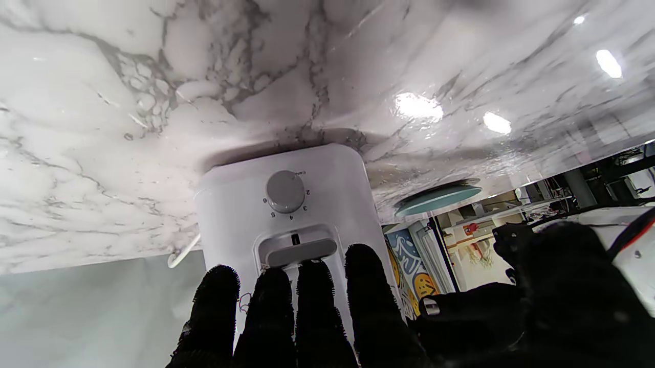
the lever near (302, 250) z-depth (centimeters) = 18
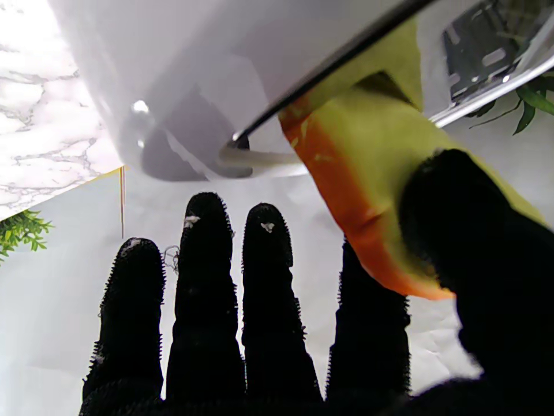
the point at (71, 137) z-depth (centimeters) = 33
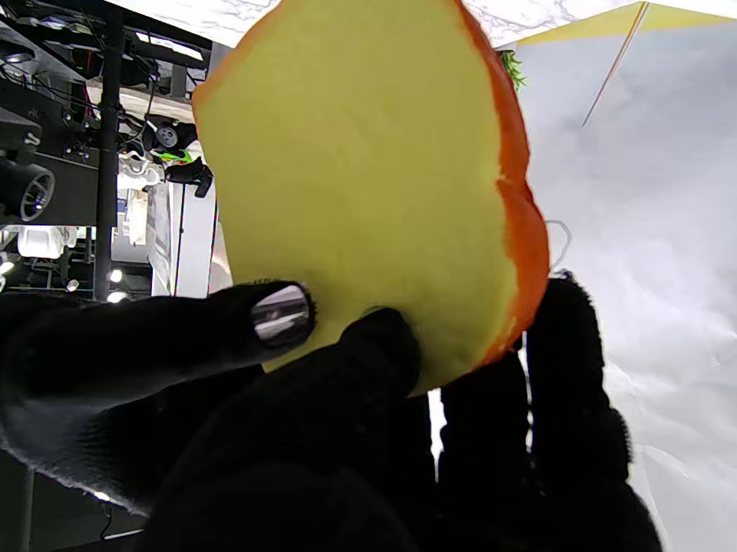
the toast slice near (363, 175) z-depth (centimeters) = 11
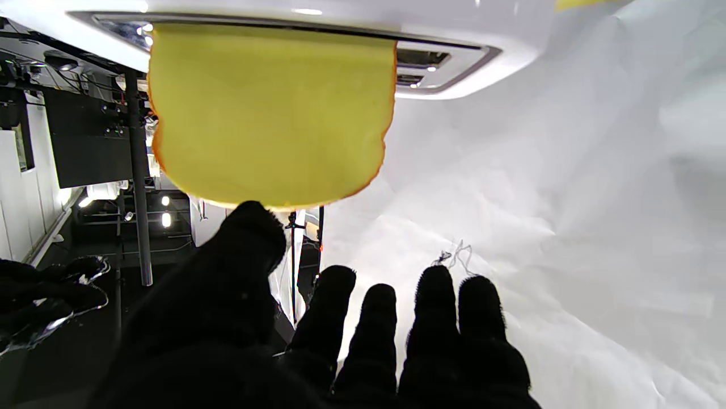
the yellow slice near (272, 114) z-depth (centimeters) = 13
